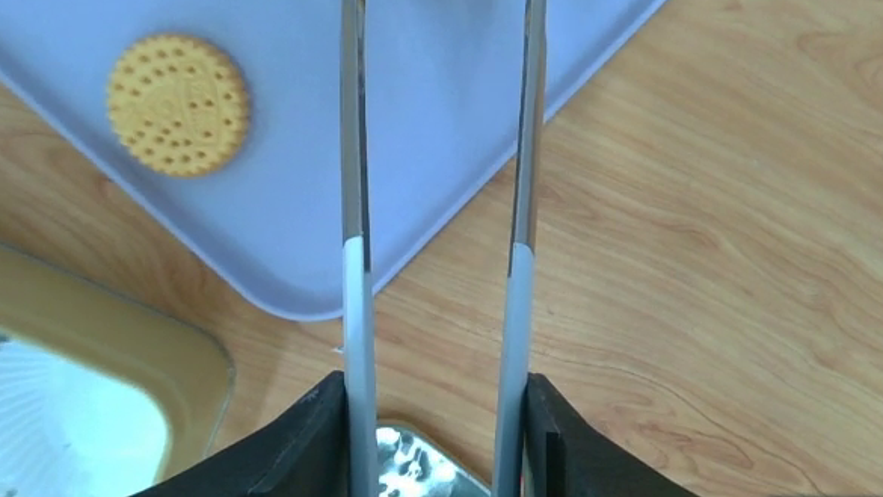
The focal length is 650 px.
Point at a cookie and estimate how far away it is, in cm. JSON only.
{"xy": [175, 85], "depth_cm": 22.4}
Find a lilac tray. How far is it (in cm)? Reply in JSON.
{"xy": [46, 5], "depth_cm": 22.5}
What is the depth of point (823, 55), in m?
0.240
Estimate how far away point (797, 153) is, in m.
0.248
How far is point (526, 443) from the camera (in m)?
0.123
